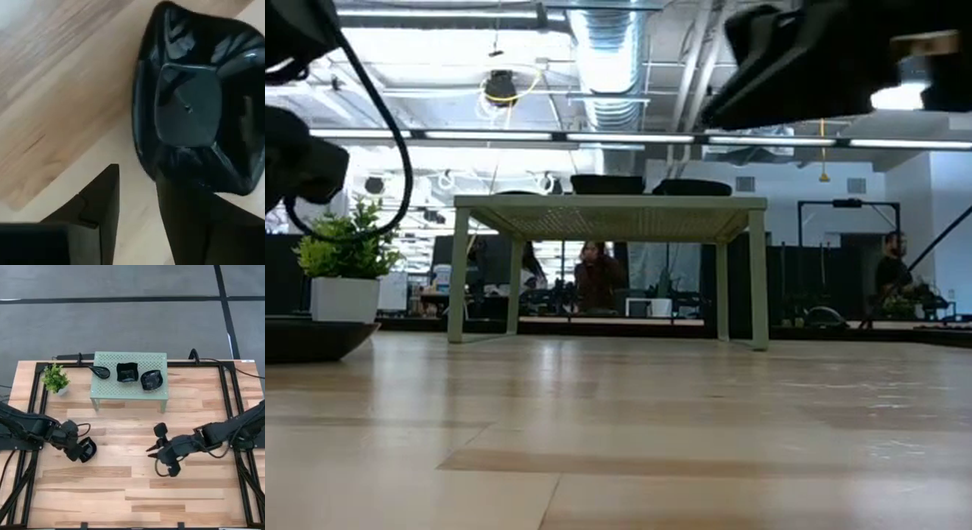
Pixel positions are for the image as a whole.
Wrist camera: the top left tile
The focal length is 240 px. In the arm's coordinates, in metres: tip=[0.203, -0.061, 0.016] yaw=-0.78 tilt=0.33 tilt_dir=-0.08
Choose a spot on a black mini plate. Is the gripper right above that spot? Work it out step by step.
Black mini plate: pixel (205, 110)
Where the gripper would land: (137, 174)
Gap right in the picture ≈ 0.034 m
Gap up in the picture ≈ 0.030 m
Picture right, in the arm's axes = (cos(yaw), sin(yaw)) = (cos(-0.78), sin(-0.78)) = (0.711, -0.703)
Picture up, in the arm's axes = (-sin(yaw), cos(yaw)) = (0.703, 0.711)
Move = gap right × picture right + gap up × picture up = 0.034 × (0.711, -0.703) + 0.030 × (0.703, 0.711) = (0.045, -0.003) m
New position = tip + move = (0.203, -0.061) + (0.045, -0.003) = (0.248, -0.064) m
Length of the move = √(0.045² + (-0.003)²) = 0.045 m
Lined up (within 0.02 m)? 0.045 ≥ 0.02, so no
